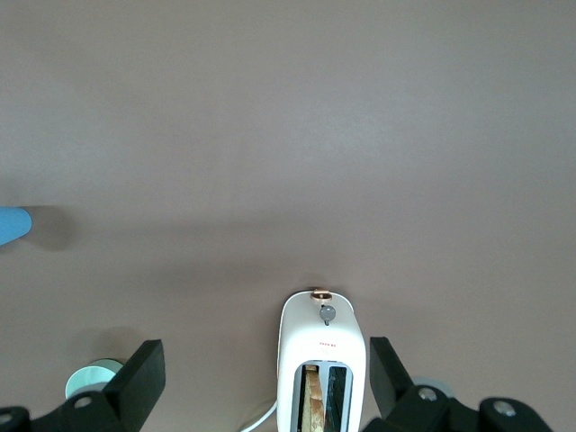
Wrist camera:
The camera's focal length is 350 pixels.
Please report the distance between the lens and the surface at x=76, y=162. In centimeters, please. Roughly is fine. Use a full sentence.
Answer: The surface at x=76, y=162 sits 65cm from the camera.
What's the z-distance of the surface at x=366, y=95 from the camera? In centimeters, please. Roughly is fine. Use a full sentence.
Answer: The range from the camera to the surface at x=366, y=95 is 62cm.
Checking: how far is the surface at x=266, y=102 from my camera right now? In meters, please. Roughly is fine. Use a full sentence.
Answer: The range from the camera to the surface at x=266, y=102 is 0.63m.
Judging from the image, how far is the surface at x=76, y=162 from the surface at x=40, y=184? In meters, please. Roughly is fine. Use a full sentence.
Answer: The estimated distance from the surface at x=40, y=184 to the surface at x=76, y=162 is 0.08m.
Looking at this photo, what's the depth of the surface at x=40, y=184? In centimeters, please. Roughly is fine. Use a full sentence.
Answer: The surface at x=40, y=184 appears at a camera distance of 66cm.
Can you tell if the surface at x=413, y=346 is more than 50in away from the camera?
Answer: no
